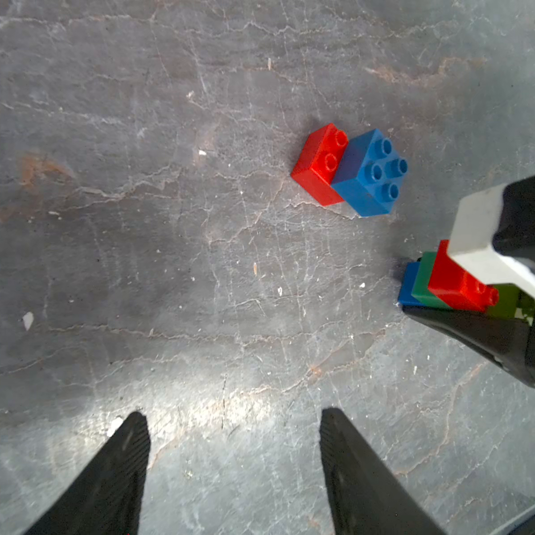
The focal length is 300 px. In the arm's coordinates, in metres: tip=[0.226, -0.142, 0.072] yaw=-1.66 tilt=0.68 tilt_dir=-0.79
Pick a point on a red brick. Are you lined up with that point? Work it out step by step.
Red brick: pixel (317, 165)
Where the gripper would land if lowered vertically: (174, 372)
Gap right in the image ≈ 0.076 m
Gap up in the image ≈ 0.104 m
Image right, in the arm's axes = (cos(yaw), sin(yaw)) = (cos(-1.66), sin(-1.66)) = (-0.089, -0.996)
Image up, in the arm's axes = (-sin(yaw), cos(yaw)) = (0.996, -0.089)
Move = gap right × image right + gap up × image up = 0.076 × (-0.089, -0.996) + 0.104 × (0.996, -0.089) = (0.097, -0.085) m
Goal = tip + move = (0.226, -0.142) + (0.097, -0.085) = (0.323, -0.227) m
Length of the move = √(0.097² + (-0.085)²) = 0.129 m
Lined up (within 0.02 m)? 0.129 ≥ 0.02, so no
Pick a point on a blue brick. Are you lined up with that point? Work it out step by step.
Blue brick: pixel (370, 173)
Where the gripper would land if lowered vertically: (174, 372)
Gap right in the image ≈ 0.092 m
Gap up in the image ≈ 0.096 m
Image right, in the arm's axes = (cos(yaw), sin(yaw)) = (cos(-1.66), sin(-1.66)) = (-0.089, -0.996)
Image up, in the arm's axes = (-sin(yaw), cos(yaw)) = (0.996, -0.089)
Move = gap right × image right + gap up × image up = 0.092 × (-0.089, -0.996) + 0.096 × (0.996, -0.089) = (0.087, -0.100) m
Goal = tip + move = (0.226, -0.142) + (0.087, -0.100) = (0.313, -0.242) m
Length of the move = √(0.087² + (-0.100)²) = 0.133 m
Lined up (within 0.02 m)? 0.133 ≥ 0.02, so no
